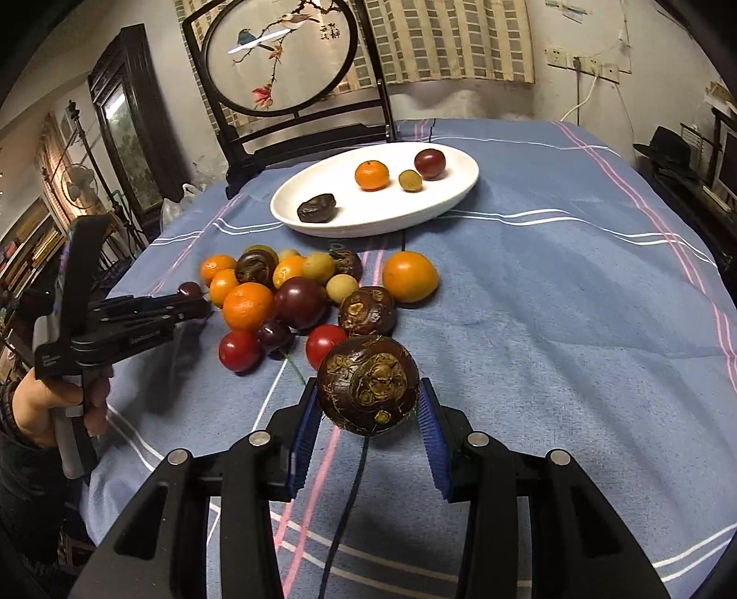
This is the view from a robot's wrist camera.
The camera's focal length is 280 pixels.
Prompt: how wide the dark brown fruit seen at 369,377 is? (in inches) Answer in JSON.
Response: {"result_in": 1.6}

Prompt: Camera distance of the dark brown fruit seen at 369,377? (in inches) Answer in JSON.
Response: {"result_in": 4.1}

